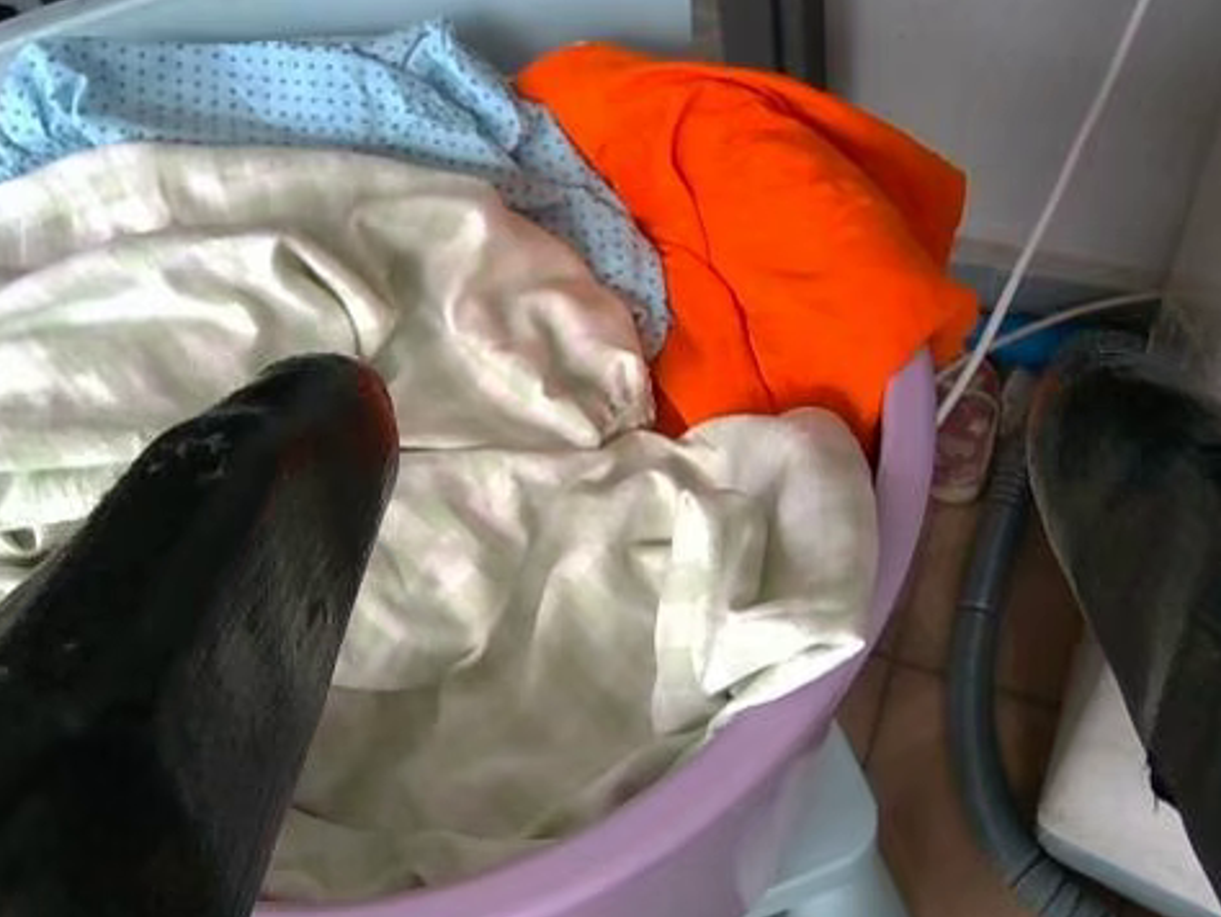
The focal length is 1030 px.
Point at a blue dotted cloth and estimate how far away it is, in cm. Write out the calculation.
Position in the image: (264, 99)
Endpoints: (16, 55), (621, 206)
Span in pixels = √((621 - 16)² + (206 - 55)²) = 624 px
Real span ≈ 23.0 cm
Distance = focal length × real span / span in pixels = 1030 × 23.0 / 624 = 38.0 cm
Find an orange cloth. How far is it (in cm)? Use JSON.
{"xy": [776, 230], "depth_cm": 36.0}
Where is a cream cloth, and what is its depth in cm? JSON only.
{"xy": [441, 318], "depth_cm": 34.8}
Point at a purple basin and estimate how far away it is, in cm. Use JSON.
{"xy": [673, 871], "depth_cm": 24.2}
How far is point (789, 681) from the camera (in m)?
0.233
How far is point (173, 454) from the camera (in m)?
0.074
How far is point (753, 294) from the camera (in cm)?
36.6
